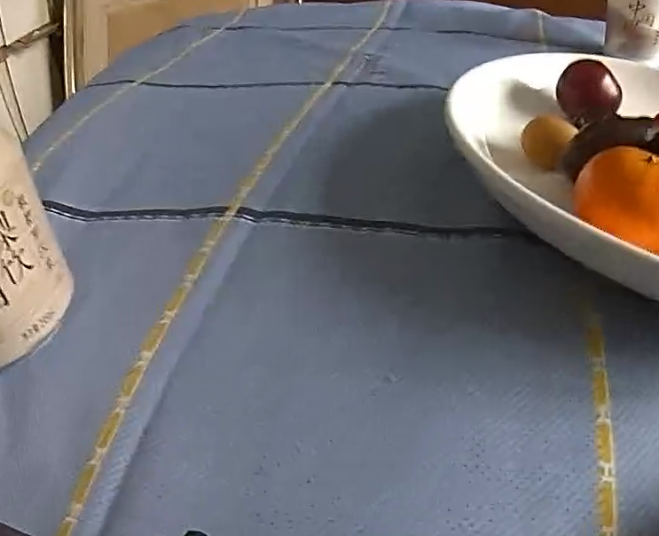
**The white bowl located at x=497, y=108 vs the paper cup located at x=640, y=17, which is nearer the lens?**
white bowl

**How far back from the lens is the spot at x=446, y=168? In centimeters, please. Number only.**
27

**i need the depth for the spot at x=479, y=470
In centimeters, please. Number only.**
14

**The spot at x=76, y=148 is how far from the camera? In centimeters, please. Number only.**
33

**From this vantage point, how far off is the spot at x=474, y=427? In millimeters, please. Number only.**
154

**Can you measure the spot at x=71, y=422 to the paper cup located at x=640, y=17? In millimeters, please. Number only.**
492

